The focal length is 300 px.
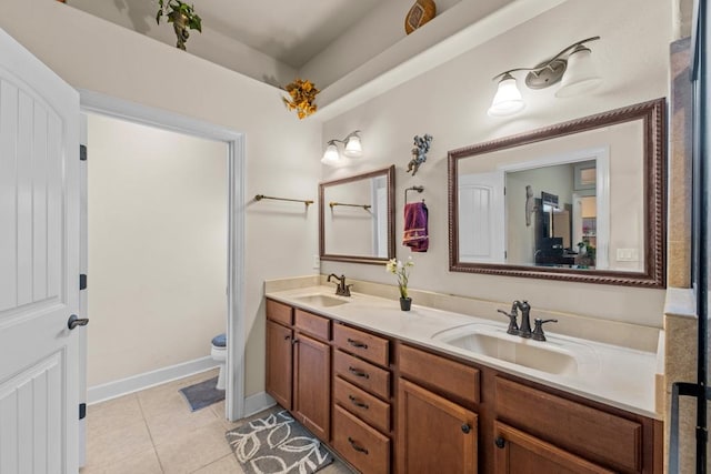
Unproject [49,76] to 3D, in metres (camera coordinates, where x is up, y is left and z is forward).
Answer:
(0.69, 1.32, 1.31)

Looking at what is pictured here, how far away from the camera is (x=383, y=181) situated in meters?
2.27

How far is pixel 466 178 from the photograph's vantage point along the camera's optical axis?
1.80m

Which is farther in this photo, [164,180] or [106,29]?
[164,180]

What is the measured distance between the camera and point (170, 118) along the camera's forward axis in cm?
197

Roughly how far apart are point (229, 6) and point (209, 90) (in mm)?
671

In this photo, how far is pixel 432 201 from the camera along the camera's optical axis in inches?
77.9

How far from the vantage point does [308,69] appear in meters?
2.93

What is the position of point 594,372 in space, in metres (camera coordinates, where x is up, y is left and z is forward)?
(-0.46, -0.82, 1.04)

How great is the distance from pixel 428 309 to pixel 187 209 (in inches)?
96.1

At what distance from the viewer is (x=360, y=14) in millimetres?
2354

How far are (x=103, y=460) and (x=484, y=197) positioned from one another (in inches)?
107

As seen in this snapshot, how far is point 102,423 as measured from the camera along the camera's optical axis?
2152 millimetres

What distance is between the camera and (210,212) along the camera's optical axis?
10.2ft

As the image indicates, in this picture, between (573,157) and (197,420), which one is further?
(197,420)

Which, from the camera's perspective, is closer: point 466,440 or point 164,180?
point 466,440

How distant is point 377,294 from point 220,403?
1.54 metres

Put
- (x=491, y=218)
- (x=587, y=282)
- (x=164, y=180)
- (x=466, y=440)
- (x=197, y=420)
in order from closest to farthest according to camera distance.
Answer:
1. (x=466, y=440)
2. (x=587, y=282)
3. (x=491, y=218)
4. (x=197, y=420)
5. (x=164, y=180)

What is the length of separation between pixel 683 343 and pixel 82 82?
265cm

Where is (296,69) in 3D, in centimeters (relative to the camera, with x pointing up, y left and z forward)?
(166, 59, 302)

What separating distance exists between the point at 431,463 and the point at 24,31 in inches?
110

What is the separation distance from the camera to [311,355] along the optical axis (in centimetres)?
193

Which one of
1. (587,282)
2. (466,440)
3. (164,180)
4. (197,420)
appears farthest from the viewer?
(164,180)
